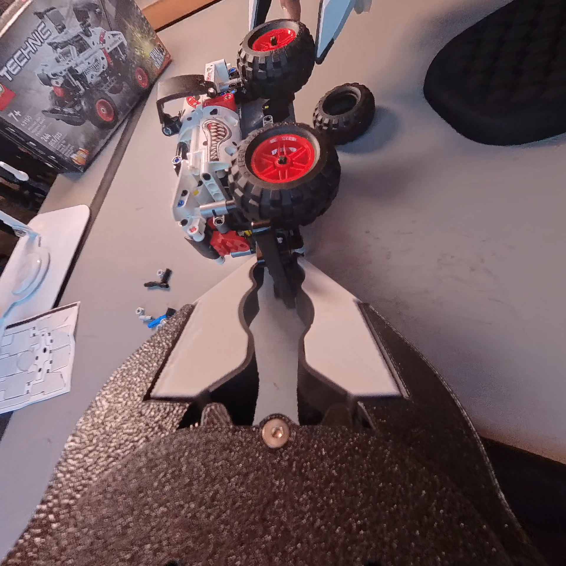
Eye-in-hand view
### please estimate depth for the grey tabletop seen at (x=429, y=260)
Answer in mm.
169 millimetres.

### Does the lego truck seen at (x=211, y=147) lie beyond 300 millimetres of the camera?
No.

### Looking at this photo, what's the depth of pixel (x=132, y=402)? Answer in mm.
62 millimetres.

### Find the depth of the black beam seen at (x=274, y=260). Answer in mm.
117 millimetres.

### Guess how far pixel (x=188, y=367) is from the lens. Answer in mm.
71 millimetres.

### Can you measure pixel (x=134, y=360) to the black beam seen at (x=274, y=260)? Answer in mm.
69 millimetres.

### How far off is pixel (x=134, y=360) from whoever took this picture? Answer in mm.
73 millimetres.

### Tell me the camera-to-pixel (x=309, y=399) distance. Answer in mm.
78 millimetres.

